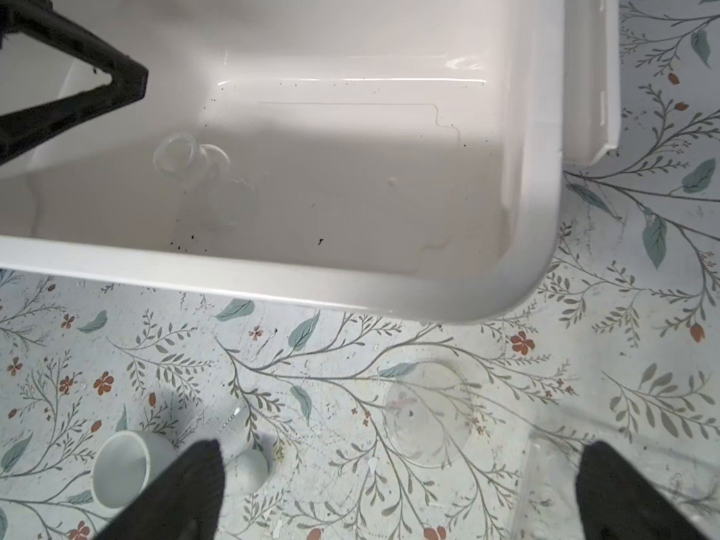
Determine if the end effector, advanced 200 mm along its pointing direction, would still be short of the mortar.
No

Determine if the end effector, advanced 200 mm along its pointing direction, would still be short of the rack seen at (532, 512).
No

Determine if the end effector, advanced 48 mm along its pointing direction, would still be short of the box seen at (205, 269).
Yes

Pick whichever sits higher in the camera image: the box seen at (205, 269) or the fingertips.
The box seen at (205, 269)

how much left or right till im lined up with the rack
Right 82 mm

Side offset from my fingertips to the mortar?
Left 186 mm

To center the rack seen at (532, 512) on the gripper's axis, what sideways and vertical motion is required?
Right 82 mm, down 176 mm

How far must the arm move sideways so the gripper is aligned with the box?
Left 71 mm

